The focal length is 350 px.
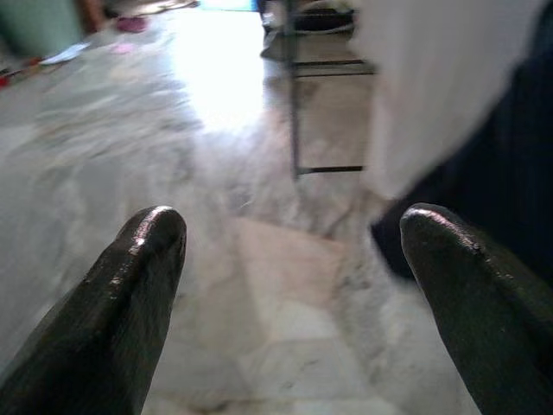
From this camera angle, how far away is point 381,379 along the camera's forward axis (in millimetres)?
752

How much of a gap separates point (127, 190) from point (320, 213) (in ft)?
2.070

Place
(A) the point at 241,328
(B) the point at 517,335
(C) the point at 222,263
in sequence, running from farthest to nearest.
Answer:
1. (C) the point at 222,263
2. (A) the point at 241,328
3. (B) the point at 517,335

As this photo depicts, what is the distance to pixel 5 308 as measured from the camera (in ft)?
2.820

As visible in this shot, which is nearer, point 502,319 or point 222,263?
point 502,319

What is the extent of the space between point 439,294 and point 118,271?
72 millimetres

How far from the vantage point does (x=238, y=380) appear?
2.495ft

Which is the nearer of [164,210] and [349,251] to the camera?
[164,210]

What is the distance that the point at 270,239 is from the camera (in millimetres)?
990

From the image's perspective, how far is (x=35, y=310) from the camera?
85.2 centimetres

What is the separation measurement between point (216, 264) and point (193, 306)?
0.125m

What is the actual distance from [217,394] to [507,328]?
80.1cm

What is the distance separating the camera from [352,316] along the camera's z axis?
2.761 ft

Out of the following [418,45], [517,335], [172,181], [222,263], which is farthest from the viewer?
[172,181]

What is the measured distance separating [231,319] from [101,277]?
32.30 inches

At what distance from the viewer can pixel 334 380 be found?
752mm

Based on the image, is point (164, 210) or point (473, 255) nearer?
point (473, 255)

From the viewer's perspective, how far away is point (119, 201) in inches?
43.66

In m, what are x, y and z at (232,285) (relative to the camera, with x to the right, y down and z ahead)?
(-0.118, 0.202, 0.894)

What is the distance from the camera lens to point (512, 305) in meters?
0.062

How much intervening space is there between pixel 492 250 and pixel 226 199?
1.057m

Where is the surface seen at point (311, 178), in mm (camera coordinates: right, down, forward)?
(107, -94, 1165)

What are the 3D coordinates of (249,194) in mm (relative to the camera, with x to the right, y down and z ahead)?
(-96, -40, 1122)
